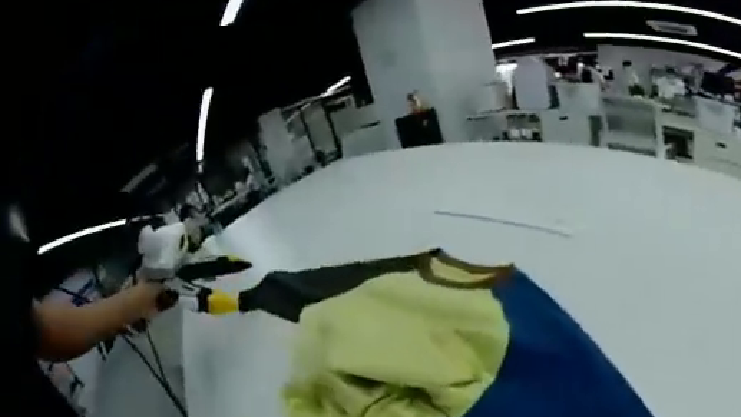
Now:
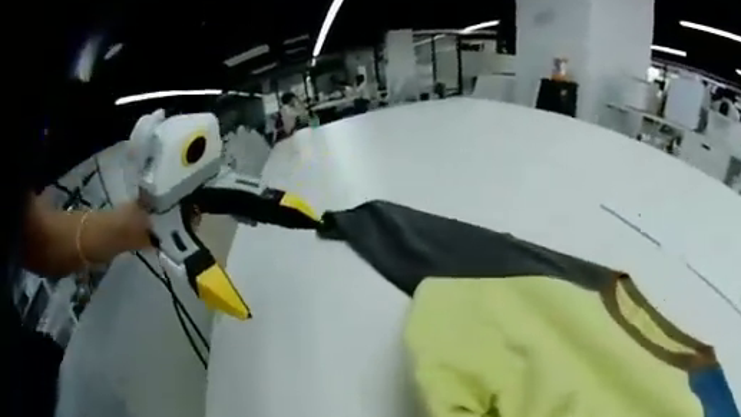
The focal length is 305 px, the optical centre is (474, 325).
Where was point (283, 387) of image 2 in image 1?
[235, 405]
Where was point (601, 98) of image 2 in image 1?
[460, 114]
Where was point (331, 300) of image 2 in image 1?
[255, 345]
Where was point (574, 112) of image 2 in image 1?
[440, 137]
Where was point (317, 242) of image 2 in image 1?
[241, 316]
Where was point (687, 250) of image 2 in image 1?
[505, 210]
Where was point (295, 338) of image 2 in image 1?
[238, 376]
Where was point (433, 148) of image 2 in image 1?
[310, 218]
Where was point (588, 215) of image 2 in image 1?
[421, 222]
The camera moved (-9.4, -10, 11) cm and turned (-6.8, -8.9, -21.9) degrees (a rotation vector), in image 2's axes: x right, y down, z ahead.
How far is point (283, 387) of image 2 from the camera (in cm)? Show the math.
In image 1: (235, 405)
Lens distortion: too large to triangulate
Depth by eye ~ 22.5 cm
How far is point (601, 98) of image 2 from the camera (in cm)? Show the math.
In image 1: (460, 114)
Lens distortion: too large to triangulate
Depth by eye ~ 194.4 cm
